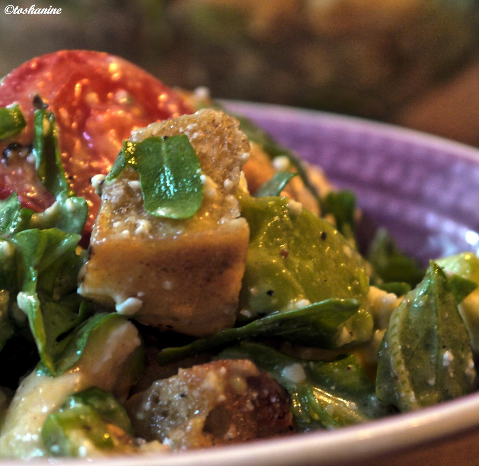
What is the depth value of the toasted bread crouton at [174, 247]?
roughly 10.7 cm
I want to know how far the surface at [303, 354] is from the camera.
roughly 11.8 cm
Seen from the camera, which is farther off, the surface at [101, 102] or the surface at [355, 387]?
the surface at [101, 102]
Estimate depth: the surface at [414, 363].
roughly 11.5 cm
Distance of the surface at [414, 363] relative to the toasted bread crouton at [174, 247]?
roughly 3.6 cm
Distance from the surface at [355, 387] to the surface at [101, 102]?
roughly 6.0 cm
